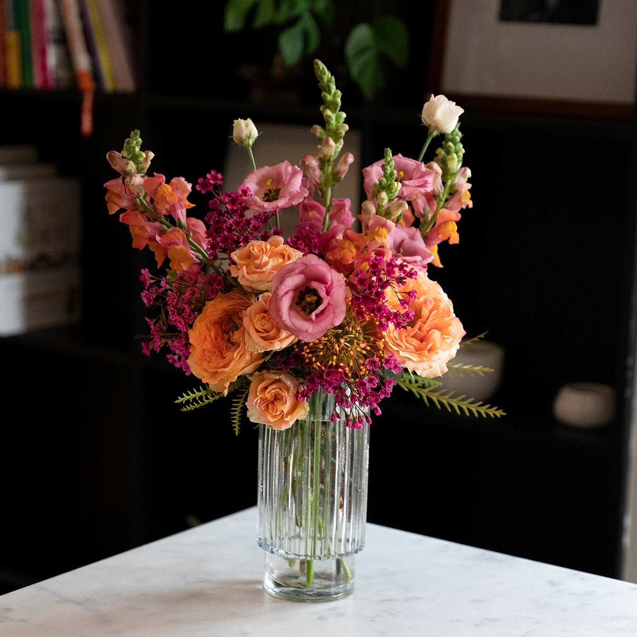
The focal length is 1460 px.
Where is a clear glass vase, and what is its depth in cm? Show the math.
Position in the image: (312, 504)
Endpoints: (306, 600), (320, 390)
Apparent size = sqrt((320 - 306)^2 + (600 - 390)^2) = 210 px
Physical size ≈ 19.8 cm
Depth = focal length * physical size / apparent size = 1460 * 19.8 / 210 = 137.7 cm
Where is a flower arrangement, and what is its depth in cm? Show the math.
Position in the image: (305, 276)
Endpoints: (146, 270), (442, 289)
Apparent size = sqrt((442 - 146)^2 + (289 - 270)^2) = 297 px
Physical size ≈ 26.6 cm
Depth = focal length * physical size / apparent size = 1460 * 26.6 / 297 = 130.8 cm
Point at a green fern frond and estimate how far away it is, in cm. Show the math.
Position in the image: (451, 400)
Endpoints: (396, 382), (506, 415)
Apparent size = sqrt((506 - 396)^2 + (415 - 382)^2) = 115 px
Physical size ≈ 10.8 cm
Depth = focal length * physical size / apparent size = 1460 * 10.8 / 115 = 137.1 cm
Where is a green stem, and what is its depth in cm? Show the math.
Position in the image: (315, 501)
Endpoints: (308, 587), (318, 421)
Apparent size = sqrt((318 - 308)^2 + (587 - 421)^2) = 166 px
Physical size ≈ 15.5 cm
Depth = focal length * physical size / apparent size = 1460 * 15.5 / 166 = 136.3 cm
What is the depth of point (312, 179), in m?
1.343
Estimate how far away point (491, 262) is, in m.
2.142
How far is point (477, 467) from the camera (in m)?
2.206
